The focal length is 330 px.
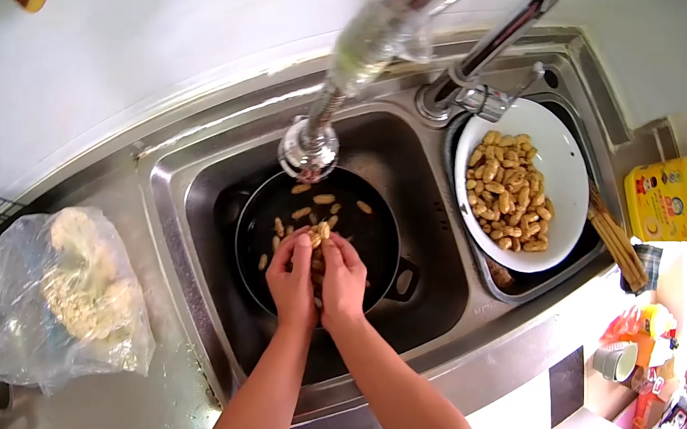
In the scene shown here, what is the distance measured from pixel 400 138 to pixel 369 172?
132 millimetres

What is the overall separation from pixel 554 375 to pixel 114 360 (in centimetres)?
169.4

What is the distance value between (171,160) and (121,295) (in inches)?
7.38

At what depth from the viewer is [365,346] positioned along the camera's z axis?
0.36 m

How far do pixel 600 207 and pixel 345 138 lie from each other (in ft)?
1.58

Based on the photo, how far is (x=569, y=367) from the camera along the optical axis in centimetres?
120.7

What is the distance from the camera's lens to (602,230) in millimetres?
440

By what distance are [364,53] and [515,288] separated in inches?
19.13

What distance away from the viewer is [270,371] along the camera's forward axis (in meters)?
0.34

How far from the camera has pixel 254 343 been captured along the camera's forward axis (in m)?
0.48

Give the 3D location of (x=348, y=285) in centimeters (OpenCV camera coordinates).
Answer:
(0.7, 8.7, 39.1)

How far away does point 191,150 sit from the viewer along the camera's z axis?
0.39 m

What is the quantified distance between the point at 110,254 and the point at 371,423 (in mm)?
424

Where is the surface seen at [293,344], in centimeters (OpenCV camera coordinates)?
(-6.0, 15.8, 36.8)

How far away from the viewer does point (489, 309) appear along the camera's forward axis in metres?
0.44

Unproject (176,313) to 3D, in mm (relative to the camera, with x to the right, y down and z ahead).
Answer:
(-220, 130, 376)

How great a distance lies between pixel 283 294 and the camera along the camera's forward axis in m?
0.39

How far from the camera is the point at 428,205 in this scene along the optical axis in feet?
1.62
